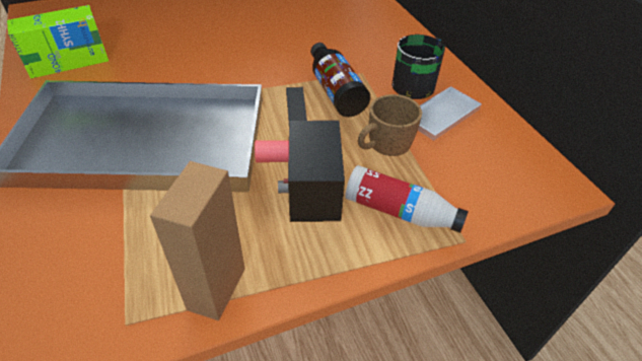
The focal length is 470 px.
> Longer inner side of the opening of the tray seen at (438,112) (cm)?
12
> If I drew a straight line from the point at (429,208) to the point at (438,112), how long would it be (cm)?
25
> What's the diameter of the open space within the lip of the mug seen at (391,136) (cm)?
7
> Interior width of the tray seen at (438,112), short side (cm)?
6
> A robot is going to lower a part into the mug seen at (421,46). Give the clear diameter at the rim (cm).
7
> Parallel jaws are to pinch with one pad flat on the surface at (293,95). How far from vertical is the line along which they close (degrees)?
0
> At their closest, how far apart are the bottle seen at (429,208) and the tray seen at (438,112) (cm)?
14
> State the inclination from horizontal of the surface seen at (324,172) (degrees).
0
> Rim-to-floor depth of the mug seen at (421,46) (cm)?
8
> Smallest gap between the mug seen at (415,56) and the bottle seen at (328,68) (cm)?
7
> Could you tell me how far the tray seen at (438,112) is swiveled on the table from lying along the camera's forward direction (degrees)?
47
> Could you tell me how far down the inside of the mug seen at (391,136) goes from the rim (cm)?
6
